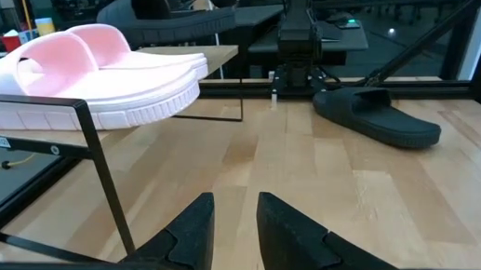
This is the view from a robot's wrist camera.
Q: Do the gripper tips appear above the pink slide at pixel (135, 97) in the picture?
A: No.
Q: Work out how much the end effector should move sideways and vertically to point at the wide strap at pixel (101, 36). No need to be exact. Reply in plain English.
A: 139 millimetres to the left and 66 millimetres up, then it's aligned.
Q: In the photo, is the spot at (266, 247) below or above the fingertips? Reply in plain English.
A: The spot at (266, 247) appears below the fingertips in the photo.
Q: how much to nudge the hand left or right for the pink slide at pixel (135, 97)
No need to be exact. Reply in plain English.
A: Probably 65 millimetres to the left.
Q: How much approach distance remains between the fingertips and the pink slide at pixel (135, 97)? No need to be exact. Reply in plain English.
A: Around 127 millimetres to go.
